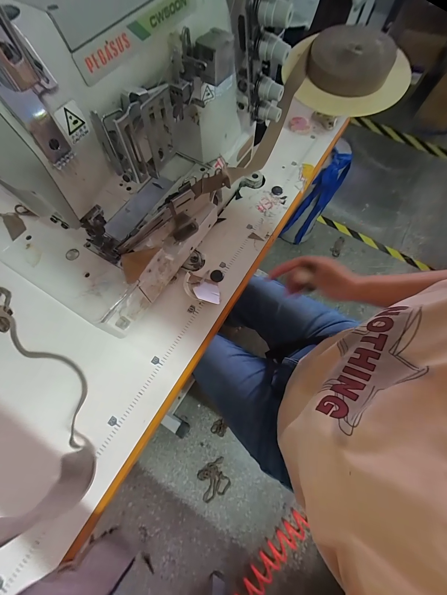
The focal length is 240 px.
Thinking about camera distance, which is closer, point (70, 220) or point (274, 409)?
point (70, 220)

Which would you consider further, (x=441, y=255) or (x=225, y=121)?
(x=441, y=255)

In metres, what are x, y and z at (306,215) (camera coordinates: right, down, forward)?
(0.415, -0.410, 1.207)

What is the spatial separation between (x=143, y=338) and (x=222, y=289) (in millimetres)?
157

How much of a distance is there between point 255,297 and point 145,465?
2.831ft

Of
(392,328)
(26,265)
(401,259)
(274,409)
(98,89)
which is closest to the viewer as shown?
(98,89)

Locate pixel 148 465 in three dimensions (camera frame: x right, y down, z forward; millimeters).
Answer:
(-306, 692, 989)

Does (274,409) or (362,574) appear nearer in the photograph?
(362,574)

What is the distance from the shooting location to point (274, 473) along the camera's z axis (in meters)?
0.497

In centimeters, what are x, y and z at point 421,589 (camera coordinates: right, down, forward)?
(10.5, 15.5, 12.8)

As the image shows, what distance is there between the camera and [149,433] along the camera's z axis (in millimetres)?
353

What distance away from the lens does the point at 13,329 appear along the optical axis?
39.3cm

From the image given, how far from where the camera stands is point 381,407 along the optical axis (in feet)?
0.706

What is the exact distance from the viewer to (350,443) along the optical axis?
209mm

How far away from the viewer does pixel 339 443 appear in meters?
0.217

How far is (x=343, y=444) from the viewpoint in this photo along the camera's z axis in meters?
0.213

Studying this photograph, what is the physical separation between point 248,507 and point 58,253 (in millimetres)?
1129

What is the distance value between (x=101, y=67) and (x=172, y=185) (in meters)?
0.203

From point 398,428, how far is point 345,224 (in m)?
1.589

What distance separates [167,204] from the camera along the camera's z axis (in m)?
0.340

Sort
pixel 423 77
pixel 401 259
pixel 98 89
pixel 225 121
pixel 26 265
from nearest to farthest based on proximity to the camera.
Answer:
pixel 98 89, pixel 26 265, pixel 225 121, pixel 401 259, pixel 423 77

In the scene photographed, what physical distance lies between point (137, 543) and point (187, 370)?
3.218 ft

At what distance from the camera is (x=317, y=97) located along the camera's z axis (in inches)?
19.97
